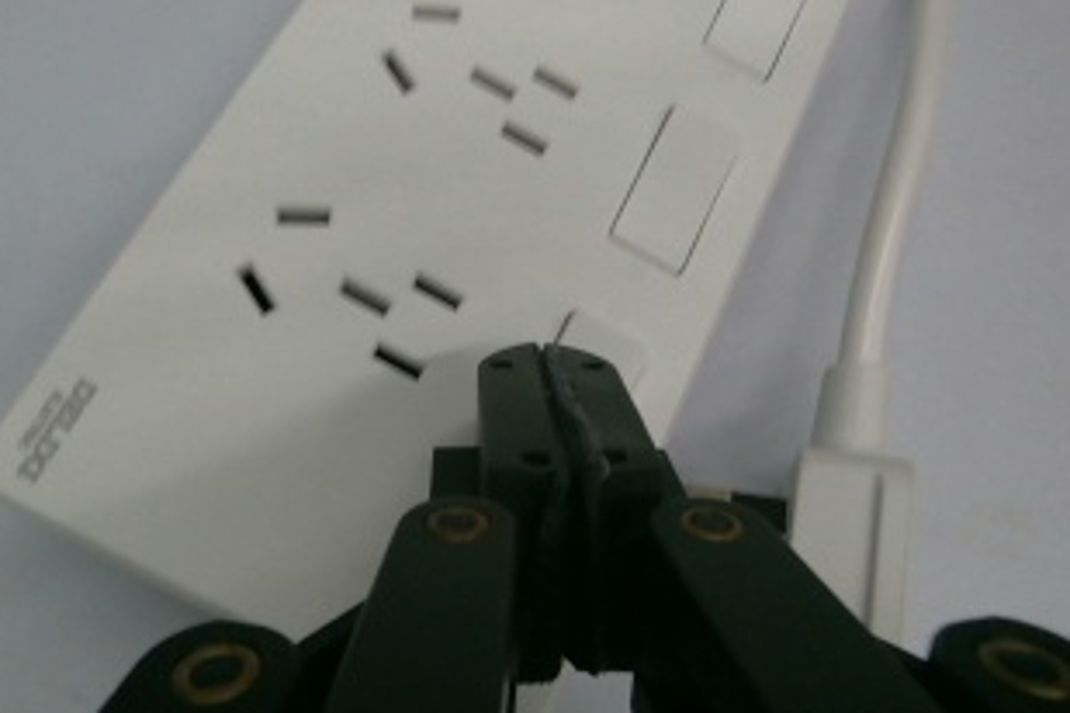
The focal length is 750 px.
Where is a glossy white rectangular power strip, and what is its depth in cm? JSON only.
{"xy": [476, 181], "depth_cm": 12.3}
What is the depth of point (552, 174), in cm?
12.5
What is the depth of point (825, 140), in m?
0.169
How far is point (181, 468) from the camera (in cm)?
10.4
